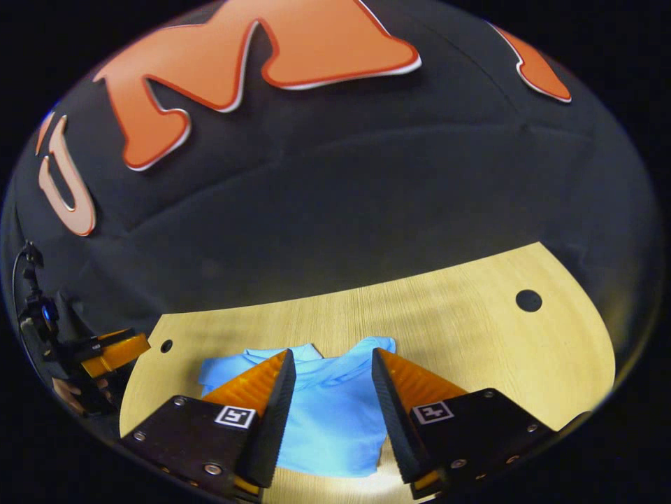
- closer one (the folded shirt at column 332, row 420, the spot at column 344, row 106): The spot at column 344, row 106.
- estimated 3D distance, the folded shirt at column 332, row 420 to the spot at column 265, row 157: 37.1 cm.
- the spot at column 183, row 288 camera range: 40.6 cm.
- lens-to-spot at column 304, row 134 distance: 20.2 cm.
